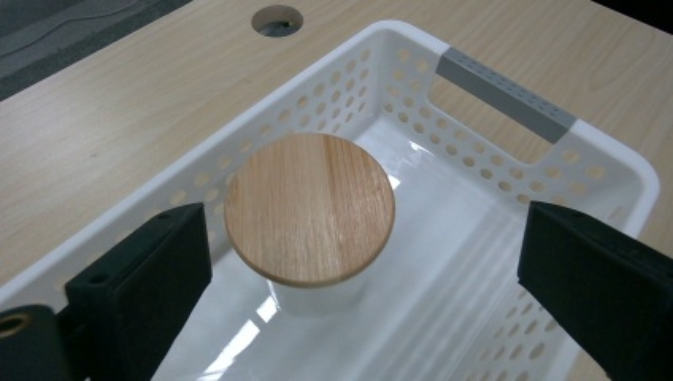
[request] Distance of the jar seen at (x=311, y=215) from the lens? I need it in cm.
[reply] 13.2 centimeters
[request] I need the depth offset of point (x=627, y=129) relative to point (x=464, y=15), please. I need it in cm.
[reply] -6.2 centimeters
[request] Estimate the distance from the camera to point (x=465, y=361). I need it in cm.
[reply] 18.8 centimeters
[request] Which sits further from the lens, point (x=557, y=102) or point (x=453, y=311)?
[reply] point (x=557, y=102)
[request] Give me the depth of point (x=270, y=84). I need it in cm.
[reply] 28.4 centimeters
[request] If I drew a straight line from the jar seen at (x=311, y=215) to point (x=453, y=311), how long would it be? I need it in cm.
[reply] 12.0 centimeters
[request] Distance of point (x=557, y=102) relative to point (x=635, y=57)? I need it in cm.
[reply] 10.6 centimeters
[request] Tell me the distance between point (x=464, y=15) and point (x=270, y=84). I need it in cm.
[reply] 20.6 centimeters
